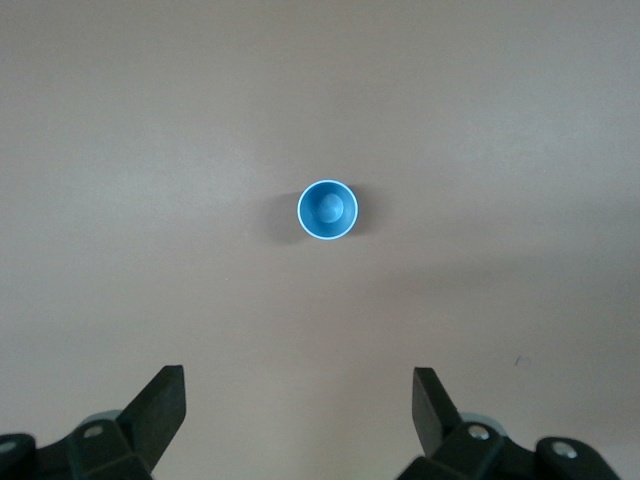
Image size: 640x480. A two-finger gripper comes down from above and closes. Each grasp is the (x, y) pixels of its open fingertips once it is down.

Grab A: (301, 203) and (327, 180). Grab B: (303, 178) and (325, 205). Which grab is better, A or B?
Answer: B

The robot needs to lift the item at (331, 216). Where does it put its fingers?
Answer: [[340, 179], [343, 237]]

